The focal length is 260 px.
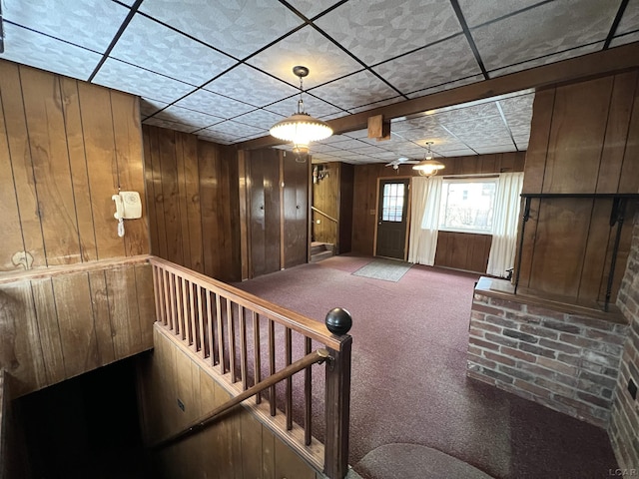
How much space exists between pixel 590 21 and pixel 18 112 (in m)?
3.67

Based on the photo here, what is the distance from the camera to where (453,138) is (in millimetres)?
3791

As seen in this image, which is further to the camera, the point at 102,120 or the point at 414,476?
the point at 102,120

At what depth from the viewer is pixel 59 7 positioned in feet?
4.26

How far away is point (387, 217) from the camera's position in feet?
21.5

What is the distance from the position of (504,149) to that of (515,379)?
4.01 metres

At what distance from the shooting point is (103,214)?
7.59 feet

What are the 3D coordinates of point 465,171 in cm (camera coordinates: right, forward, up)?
(296, 527, 138)

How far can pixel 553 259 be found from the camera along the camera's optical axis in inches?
77.4

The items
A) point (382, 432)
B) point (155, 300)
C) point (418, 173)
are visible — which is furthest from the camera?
point (418, 173)

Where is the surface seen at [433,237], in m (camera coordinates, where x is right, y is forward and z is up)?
(2.55, 5.82, 0.06)

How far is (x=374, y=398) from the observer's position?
196 centimetres

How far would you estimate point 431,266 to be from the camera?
19.2ft

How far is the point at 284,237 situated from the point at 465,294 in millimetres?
3389

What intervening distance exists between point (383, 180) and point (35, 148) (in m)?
5.90

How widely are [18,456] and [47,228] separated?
1753 millimetres

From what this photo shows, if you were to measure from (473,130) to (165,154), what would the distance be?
13.5ft

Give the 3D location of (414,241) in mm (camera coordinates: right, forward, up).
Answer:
(2222, 6078, -58)

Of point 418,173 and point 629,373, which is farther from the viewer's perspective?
point 418,173

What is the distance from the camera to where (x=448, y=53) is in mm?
1690

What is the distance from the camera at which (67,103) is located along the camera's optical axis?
6.85 feet

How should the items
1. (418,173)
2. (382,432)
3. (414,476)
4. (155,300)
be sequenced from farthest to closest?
(418,173) > (155,300) > (382,432) > (414,476)

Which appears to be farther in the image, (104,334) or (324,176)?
(324,176)
